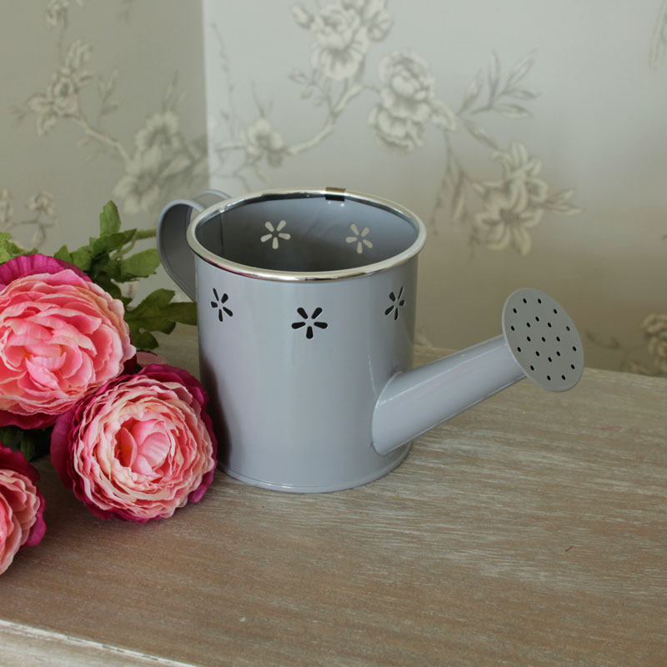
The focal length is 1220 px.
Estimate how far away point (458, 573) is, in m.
0.564
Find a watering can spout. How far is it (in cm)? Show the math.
Position in the image: (483, 371)
Edges: (373, 428), (573, 323)
Apparent size = √((573 - 373)² + (428 - 323)²) = 226 px
Physical size ≈ 10.7 cm
Depth = focal length × physical size / apparent size = 1220 × 10.7 / 226 = 57.8 cm
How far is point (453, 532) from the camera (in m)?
0.589
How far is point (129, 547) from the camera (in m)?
0.577
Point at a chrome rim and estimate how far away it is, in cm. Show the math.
Position in the image: (308, 274)
Edges: (188, 238), (424, 236)
Apparent size = √((424 - 188)² + (238 - 236)²) = 236 px
Physical size ≈ 11.4 cm
Depth = focal length × physical size / apparent size = 1220 × 11.4 / 236 = 58.9 cm
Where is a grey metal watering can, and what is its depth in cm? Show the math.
Position in the image: (334, 335)
Edges: (164, 265), (568, 388)
Apparent size = √((568 - 164)² + (388 - 265)²) = 422 px
Physical size ≈ 20.5 cm
Depth = focal length × physical size / apparent size = 1220 × 20.5 / 422 = 59.3 cm
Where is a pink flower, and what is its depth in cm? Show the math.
Position in the image: (137, 446)
Edges: (64, 483), (204, 413)
Apparent size = √((204 - 64)² + (483 - 413)²) = 157 px
Physical size ≈ 7.3 cm
Depth = focal length × physical size / apparent size = 1220 × 7.3 / 157 = 56.7 cm
